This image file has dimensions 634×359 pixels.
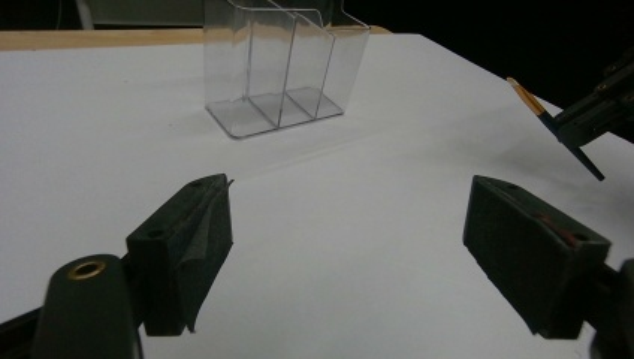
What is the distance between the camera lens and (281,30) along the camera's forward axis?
0.727 feet

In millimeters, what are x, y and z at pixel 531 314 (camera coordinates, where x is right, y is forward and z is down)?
(49, 73, 31)

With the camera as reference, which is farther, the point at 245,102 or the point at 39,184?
the point at 245,102

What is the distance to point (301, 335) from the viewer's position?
0.157 meters

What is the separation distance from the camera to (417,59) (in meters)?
0.521

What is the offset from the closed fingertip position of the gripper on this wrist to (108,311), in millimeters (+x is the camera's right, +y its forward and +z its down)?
(-43, -63, 14)

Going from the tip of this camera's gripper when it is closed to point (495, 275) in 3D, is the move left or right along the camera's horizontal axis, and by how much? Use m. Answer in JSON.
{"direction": "right", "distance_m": 0.035}

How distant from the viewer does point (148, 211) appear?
0.191 metres

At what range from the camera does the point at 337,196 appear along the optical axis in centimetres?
23.8

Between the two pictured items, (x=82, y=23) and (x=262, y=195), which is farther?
(x=82, y=23)

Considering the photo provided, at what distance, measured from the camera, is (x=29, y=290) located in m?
0.144

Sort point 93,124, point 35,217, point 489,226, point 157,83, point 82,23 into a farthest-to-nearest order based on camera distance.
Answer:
point 82,23
point 157,83
point 93,124
point 35,217
point 489,226

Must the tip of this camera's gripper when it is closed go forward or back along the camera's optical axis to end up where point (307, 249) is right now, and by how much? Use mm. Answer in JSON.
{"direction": "forward", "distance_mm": 84}

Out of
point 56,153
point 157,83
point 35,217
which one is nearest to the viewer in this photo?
point 35,217

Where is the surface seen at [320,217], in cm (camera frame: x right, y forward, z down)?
(0.3, 21.9, 2.6)

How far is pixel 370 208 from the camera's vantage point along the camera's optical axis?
236 mm

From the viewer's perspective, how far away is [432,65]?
0.516m

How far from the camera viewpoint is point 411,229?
0.752 ft

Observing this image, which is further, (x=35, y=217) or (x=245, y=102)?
(x=245, y=102)

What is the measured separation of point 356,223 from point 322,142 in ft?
0.301

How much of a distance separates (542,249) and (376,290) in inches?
4.95

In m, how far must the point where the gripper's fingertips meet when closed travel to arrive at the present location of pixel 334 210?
0.115

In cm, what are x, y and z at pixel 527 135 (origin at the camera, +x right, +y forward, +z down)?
(26.0, 39.5, -5.4)

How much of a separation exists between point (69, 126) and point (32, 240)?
103 millimetres

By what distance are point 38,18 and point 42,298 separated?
1.850 metres

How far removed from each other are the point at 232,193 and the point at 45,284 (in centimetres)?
10.5

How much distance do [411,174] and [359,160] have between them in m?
0.047
